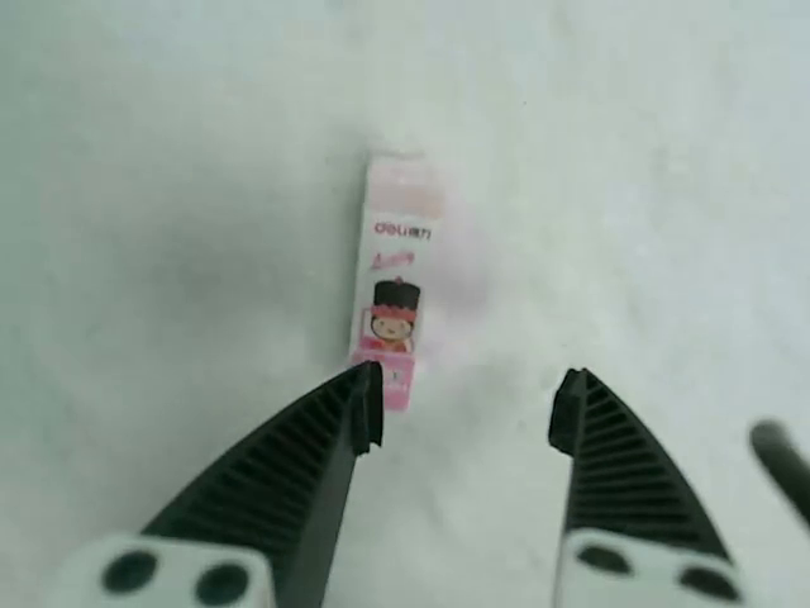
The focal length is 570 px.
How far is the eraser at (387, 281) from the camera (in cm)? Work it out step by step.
Actual size ≈ 1.9 cm
Opposite edges: (355, 278), (428, 287)
Apparent size = √((428 − 355)² + (287 − 278)²) = 74 px
Depth = focal length × actual size / apparent size = 570 × 1.9 / 74 = 14.6 cm
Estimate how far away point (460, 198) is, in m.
0.144
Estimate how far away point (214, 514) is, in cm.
8.6
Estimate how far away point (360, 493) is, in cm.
19.0
